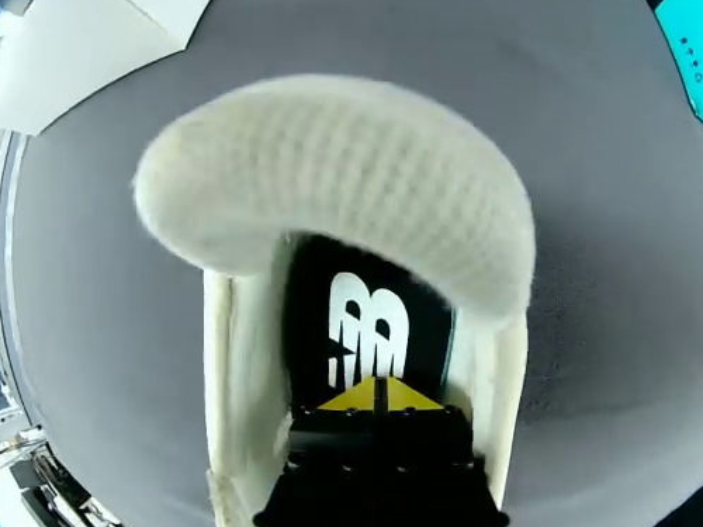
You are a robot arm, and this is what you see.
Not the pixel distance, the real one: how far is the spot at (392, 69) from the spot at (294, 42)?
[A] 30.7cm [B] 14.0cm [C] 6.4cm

C

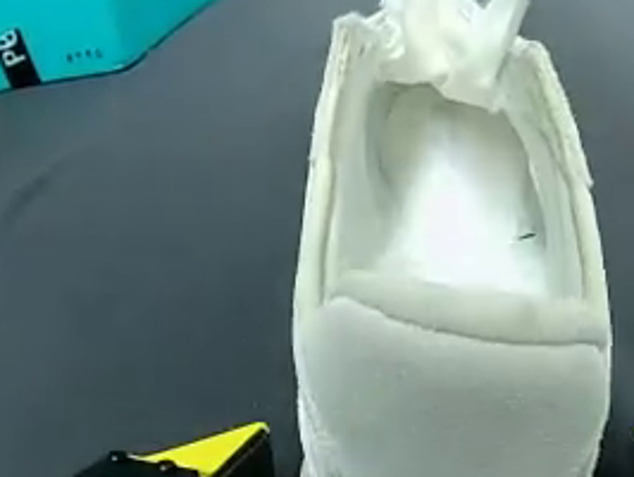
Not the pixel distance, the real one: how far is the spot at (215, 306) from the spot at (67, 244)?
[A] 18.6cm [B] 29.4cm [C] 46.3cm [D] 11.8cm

D

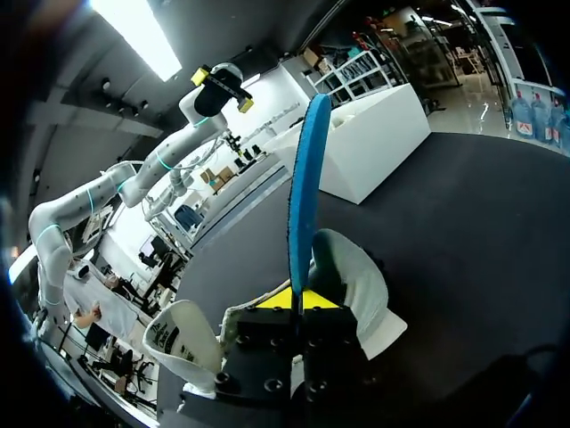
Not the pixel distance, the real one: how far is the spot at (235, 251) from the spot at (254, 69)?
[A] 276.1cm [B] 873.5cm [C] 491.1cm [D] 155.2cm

C

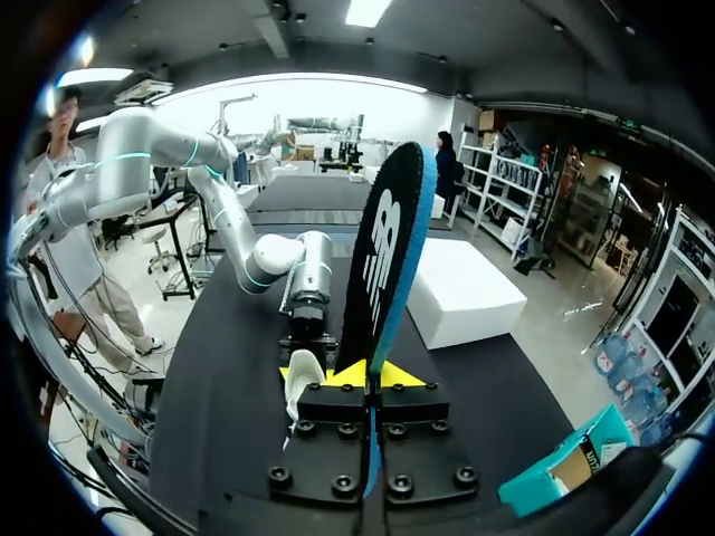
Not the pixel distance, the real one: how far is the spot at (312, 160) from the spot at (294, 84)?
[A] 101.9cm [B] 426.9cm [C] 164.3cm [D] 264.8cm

C

